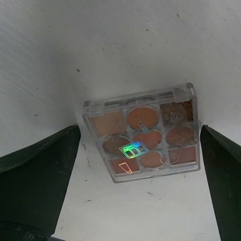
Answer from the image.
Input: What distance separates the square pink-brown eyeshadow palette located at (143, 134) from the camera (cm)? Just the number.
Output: 14.9
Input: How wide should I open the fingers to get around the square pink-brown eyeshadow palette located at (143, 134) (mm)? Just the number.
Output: 68
